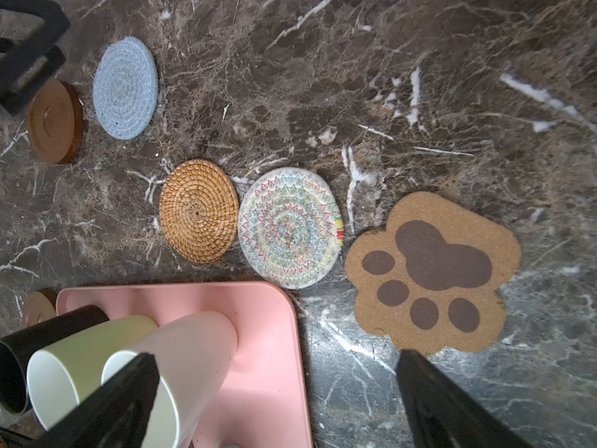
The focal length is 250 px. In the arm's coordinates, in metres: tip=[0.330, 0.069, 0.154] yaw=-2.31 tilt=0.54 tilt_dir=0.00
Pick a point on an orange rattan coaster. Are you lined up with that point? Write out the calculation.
Orange rattan coaster: at (199, 199)
Spot straight below the gripper: (337, 270)
Gap right in the picture ≈ -0.148 m
Gap up in the picture ≈ 0.060 m
Picture right, in the arm's axes = (cos(yaw), sin(yaw)) = (cos(-2.31), sin(-2.31)) = (-0.674, -0.739)
Picture up, in the arm's axes = (-sin(yaw), cos(yaw)) = (0.739, -0.674)
Move = gap right × picture right + gap up × picture up = -0.148 × (-0.674, -0.739) + 0.060 × (0.739, -0.674) = (0.144, 0.069) m
Target = tip + move = (0.330, 0.069) + (0.144, 0.069) = (0.474, 0.138) m
Distance to move = √(0.144² + 0.069²) = 0.160 m
Lined up (within 0.02 m)? 0.160 ≥ 0.02, so no
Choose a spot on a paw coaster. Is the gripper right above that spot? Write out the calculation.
Paw coaster: at (428, 271)
Spot straight below the gripper: (337, 270)
Gap right in the picture ≈ 0.071 m
Gap up in the picture ≈ 0.008 m
Picture right, in the arm's axes = (cos(yaw), sin(yaw)) = (cos(-2.31), sin(-2.31)) = (-0.674, -0.739)
Picture up, in the arm's axes = (-sin(yaw), cos(yaw)) = (0.739, -0.674)
Move = gap right × picture right + gap up × picture up = 0.071 × (-0.674, -0.739) + 0.008 × (0.739, -0.674) = (-0.042, -0.058) m
Target = tip + move = (0.330, 0.069) + (-0.042, -0.058) = (0.288, 0.011) m
Distance to move = √((-0.042)² + (-0.058)²) = 0.072 m
Lined up (within 0.02 m)? 0.072 ≥ 0.02, so no
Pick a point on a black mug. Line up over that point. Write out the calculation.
Black mug: at (20, 346)
Spot straight below the gripper: (337, 270)
Gap right in the picture ≈ -0.323 m
Gap up in the picture ≈ -0.090 m
Picture right, in the arm's axes = (cos(yaw), sin(yaw)) = (cos(-2.31), sin(-2.31)) = (-0.674, -0.739)
Picture up, in the arm's axes = (-sin(yaw), cos(yaw)) = (0.739, -0.674)
Move = gap right × picture right + gap up × picture up = -0.323 × (-0.674, -0.739) + (-0.090) × (0.739, -0.674) = (0.151, 0.299) m
Target = tip + move = (0.330, 0.069) + (0.151, 0.299) = (0.481, 0.368) m
Distance to move = √(0.151² + 0.299²) = 0.335 m
Lined up already (within 0.02 m)? 0.335 ≥ 0.02, so no
